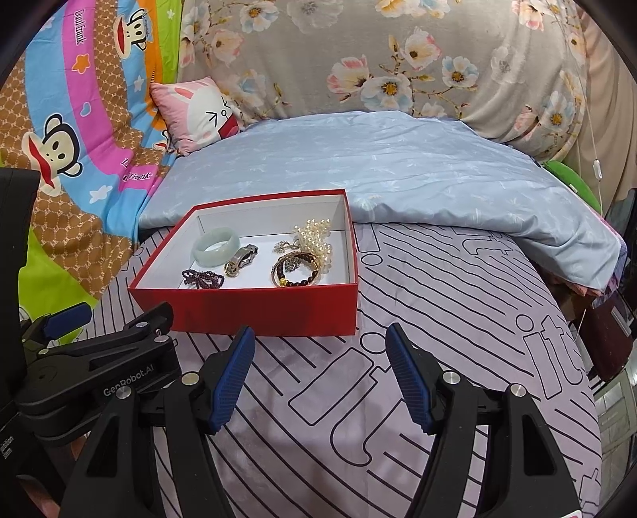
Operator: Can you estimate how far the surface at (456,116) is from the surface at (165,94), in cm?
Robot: 119.8 cm
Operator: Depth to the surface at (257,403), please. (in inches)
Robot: 7.0 in
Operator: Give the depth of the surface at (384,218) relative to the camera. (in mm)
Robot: 349 mm
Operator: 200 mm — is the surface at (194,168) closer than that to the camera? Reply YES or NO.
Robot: NO
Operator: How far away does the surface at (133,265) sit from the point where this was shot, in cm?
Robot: 33.9 cm
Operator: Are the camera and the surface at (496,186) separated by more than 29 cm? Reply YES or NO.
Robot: YES
